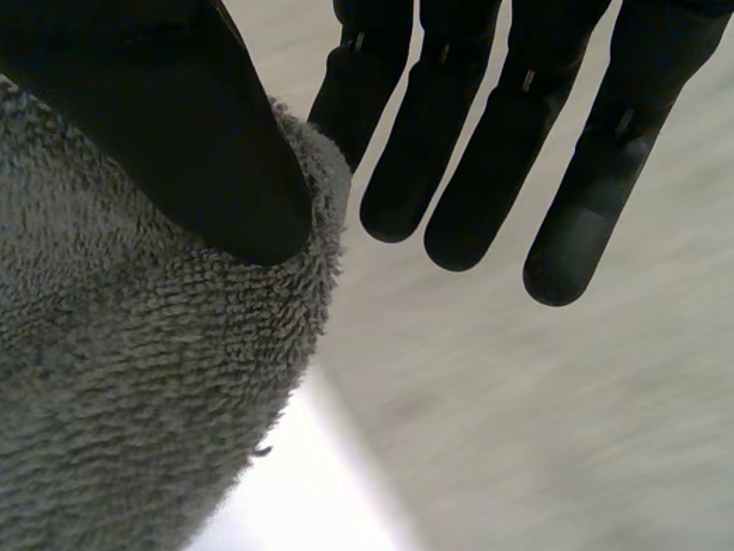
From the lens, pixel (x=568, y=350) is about 0.46 m away.
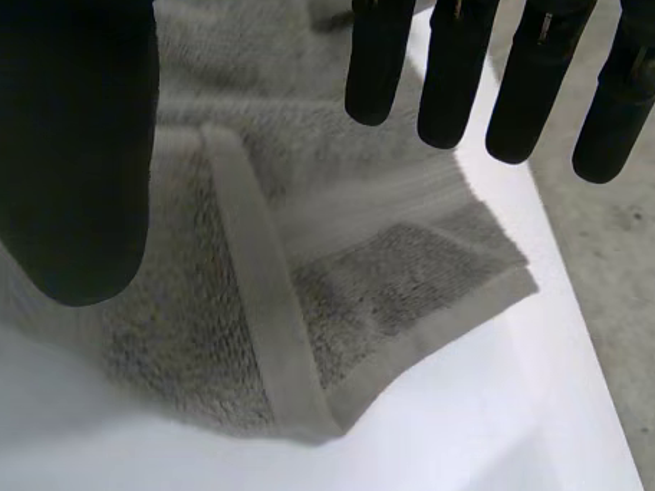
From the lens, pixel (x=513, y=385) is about 0.36 m away.
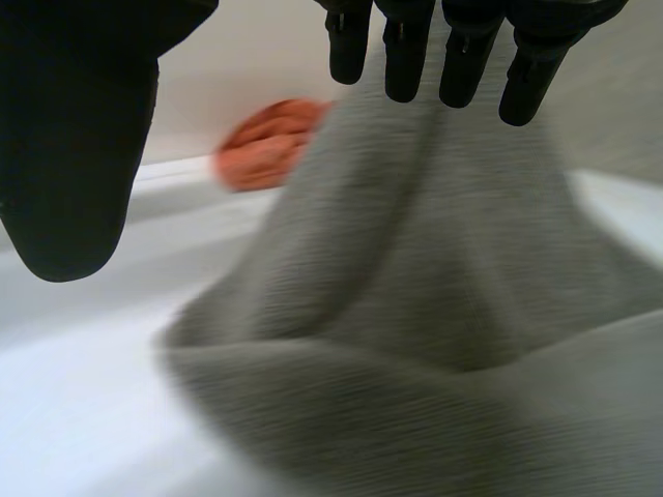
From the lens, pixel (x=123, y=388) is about 0.25 m away.
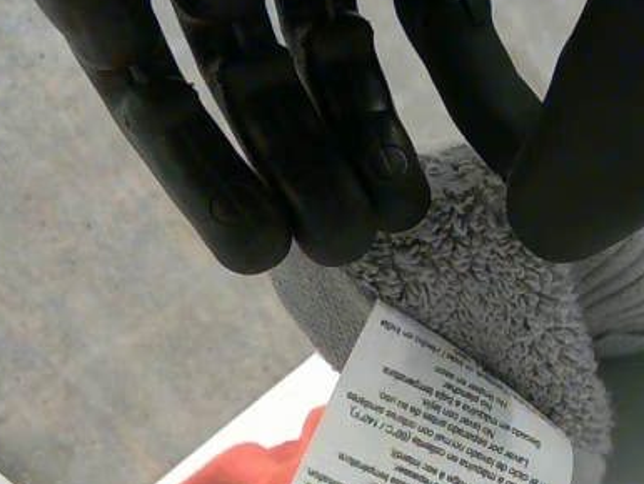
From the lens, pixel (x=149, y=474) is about 0.65 m away.
